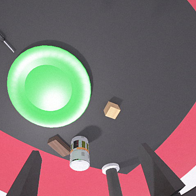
[INFO] the block at (59, 146) distance to camera: 43.2 cm
[INFO] the cube at (111, 110) range from camera: 37.4 cm
[INFO] camera range to the can at (79, 154): 36.2 cm
[INFO] the screwdriver at (2, 38) depth value: 25.1 cm
[INFO] estimated depth of the spot at pixel (3, 170): 165.4 cm
[INFO] the spot at pixel (0, 125) range from camera: 38.8 cm
[INFO] farther from lens, the plate at (49, 86) or the spot at pixel (101, 177): The spot at pixel (101, 177)
[INFO] extra camera distance the spot at pixel (113, 85) compared to the spot at pixel (100, 39): 6.3 cm
